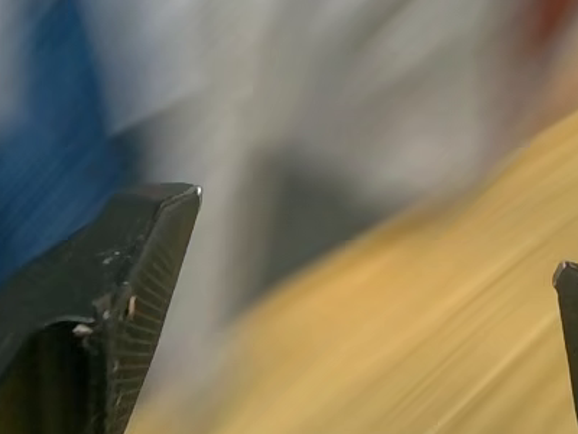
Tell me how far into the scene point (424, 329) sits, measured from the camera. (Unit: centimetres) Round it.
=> Roughly 30 cm from the viewpoint.
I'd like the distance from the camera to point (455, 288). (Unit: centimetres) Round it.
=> Its depth is about 32 cm.
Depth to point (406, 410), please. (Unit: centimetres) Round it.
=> It's roughly 27 cm from the lens.
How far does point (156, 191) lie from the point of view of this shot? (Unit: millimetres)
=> I'd say 89 mm.
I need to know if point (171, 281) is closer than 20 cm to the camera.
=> Yes
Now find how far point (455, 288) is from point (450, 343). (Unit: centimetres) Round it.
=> About 4 cm, straight-line.
